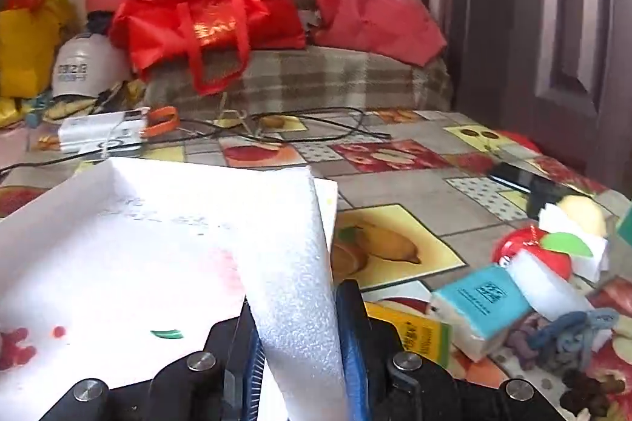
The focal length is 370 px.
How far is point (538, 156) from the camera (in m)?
0.582
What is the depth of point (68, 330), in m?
0.195
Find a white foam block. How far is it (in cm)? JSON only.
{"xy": [279, 229], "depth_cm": 9.0}
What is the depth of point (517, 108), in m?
0.910
